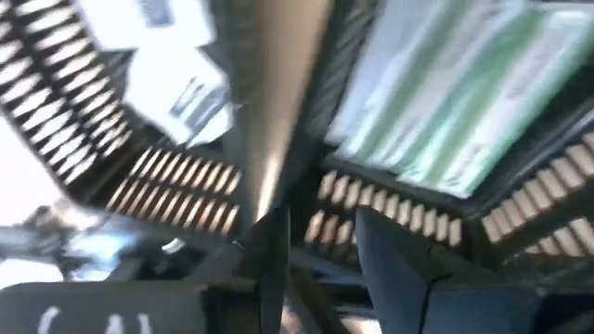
Give me the side offset to the pale green packet @ (403, 75), measured from the fingertips.
A: right 3.0cm
B: left 3.0cm
-> A
Is the pale green packet @ (403, 75) beyond where the jaws end up after a 1.2cm advance along their pointing direction?
A: Yes
B: No
-> A
